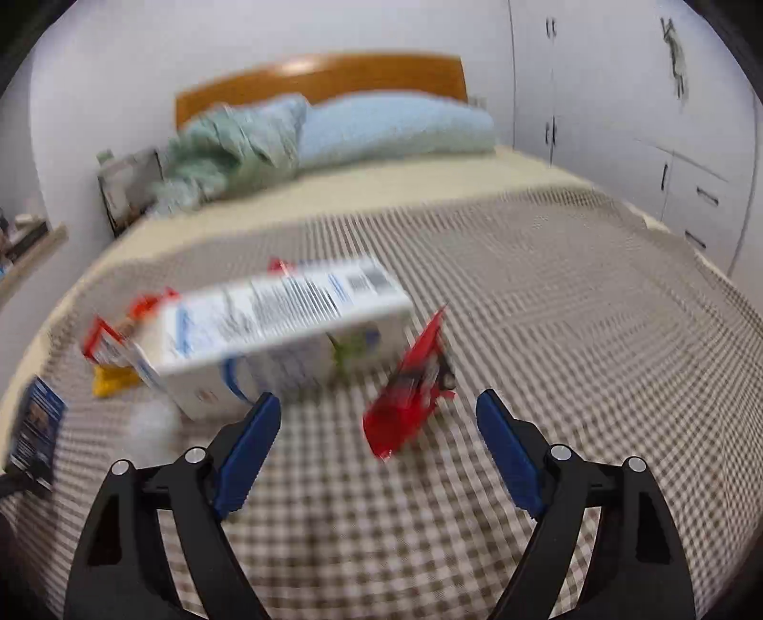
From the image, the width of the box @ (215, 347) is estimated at 9.9 centimetres.
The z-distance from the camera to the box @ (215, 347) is 17.1 centimetres.
